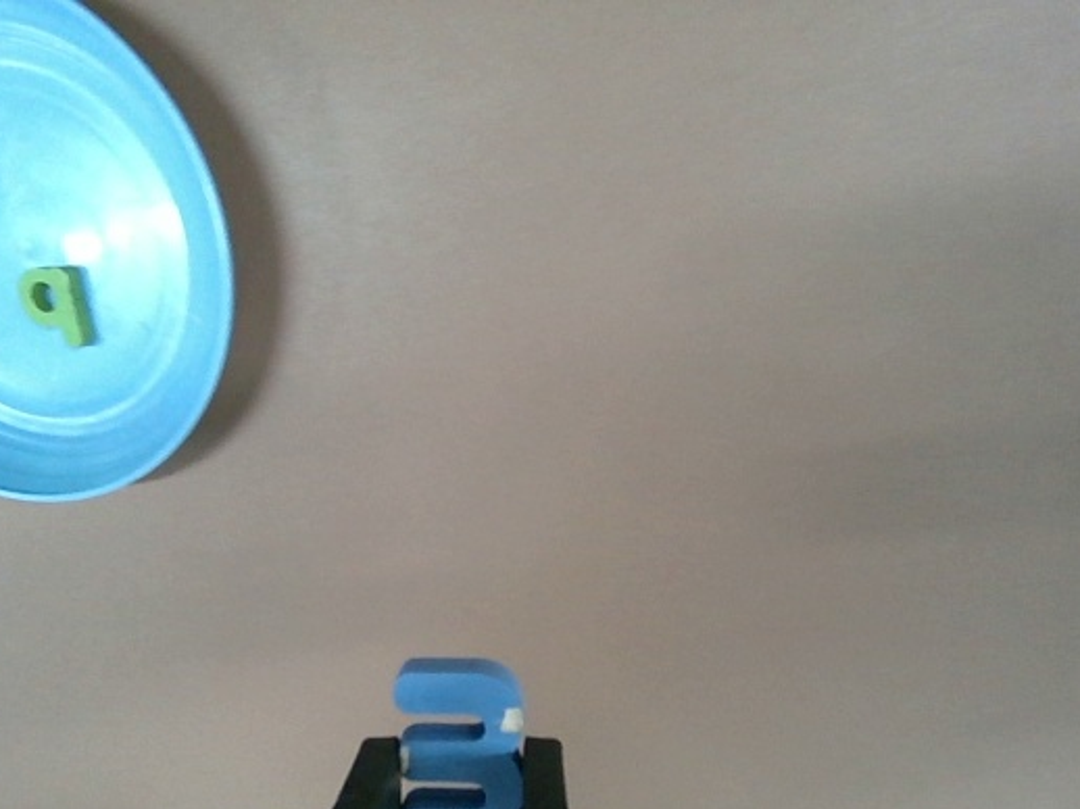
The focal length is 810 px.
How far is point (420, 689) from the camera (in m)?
0.15
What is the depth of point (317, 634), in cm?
37.7
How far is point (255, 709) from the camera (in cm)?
39.8
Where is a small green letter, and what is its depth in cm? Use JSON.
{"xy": [55, 301], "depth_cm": 33.0}
